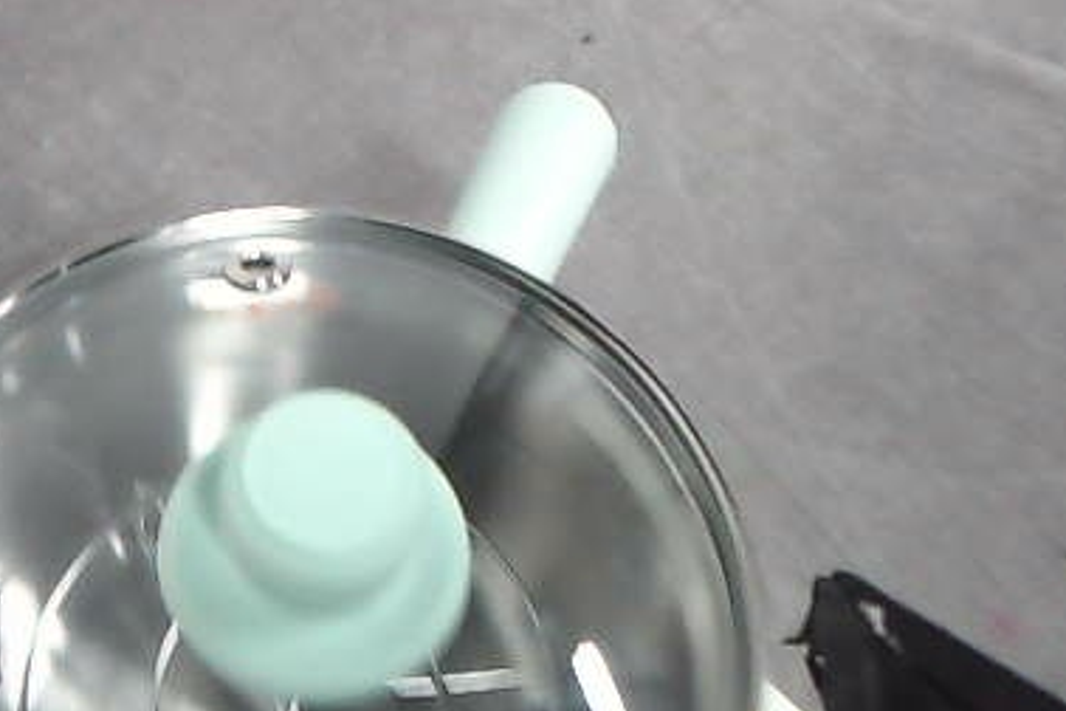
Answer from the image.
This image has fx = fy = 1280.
Side to side, the width of the knob is about 1.9 inches.
Looking through the camera, the knob is about 7.3 inches away.
